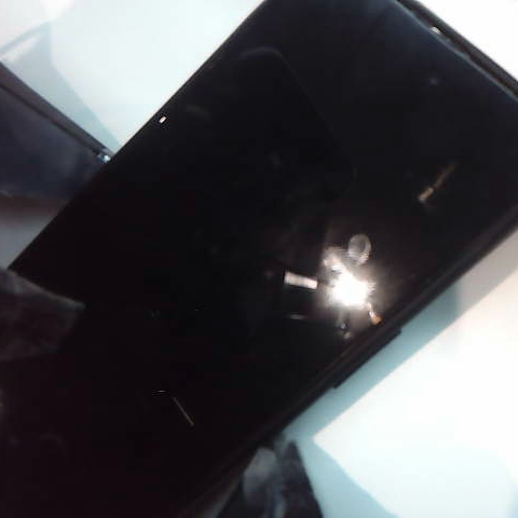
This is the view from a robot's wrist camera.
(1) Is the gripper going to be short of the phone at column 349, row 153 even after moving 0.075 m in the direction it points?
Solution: No.
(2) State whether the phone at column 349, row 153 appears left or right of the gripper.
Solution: Right.
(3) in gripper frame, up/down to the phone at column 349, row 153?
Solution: 0.048 m up.
